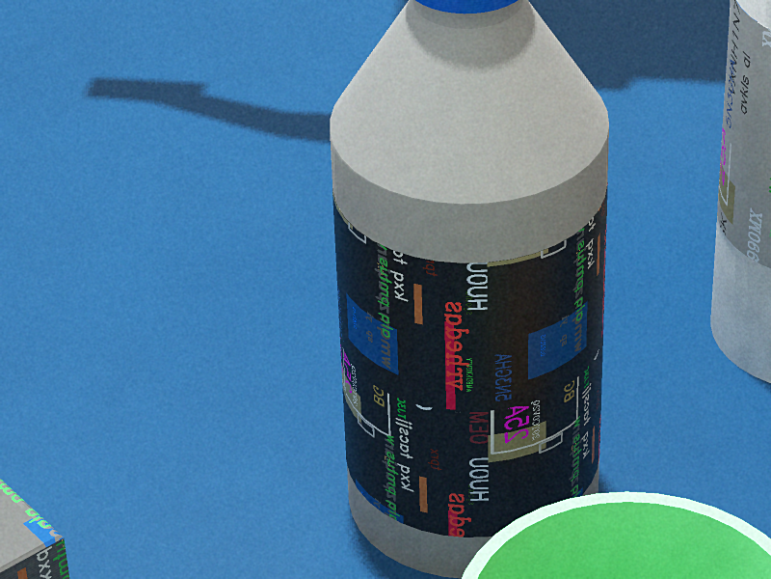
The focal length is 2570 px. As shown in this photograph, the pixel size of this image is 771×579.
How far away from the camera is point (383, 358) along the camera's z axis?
63.7 cm

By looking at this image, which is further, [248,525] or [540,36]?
[248,525]

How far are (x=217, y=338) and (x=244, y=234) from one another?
0.051m

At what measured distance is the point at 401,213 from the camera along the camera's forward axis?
605mm

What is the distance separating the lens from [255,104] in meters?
0.851

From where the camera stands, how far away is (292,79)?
33.96 inches

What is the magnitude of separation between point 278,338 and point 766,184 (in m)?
0.154

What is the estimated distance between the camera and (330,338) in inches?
29.65

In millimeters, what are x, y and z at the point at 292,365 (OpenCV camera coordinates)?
(-27, 22, 744)

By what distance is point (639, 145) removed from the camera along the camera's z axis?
0.826 meters

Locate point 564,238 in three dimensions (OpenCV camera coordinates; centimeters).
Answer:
(4.3, -1.2, 61.4)

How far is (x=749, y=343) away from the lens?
729 millimetres

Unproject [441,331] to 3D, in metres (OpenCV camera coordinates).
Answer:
(0.014, 0.010, 0.622)

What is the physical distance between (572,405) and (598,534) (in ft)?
0.397

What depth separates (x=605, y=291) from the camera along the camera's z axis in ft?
2.516

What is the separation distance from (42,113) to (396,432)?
251mm

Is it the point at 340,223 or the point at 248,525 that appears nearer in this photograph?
the point at 340,223

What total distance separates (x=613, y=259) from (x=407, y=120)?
7.59 inches

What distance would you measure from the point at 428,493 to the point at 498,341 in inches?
2.13

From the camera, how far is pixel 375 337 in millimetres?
635

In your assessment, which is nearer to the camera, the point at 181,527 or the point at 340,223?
the point at 340,223
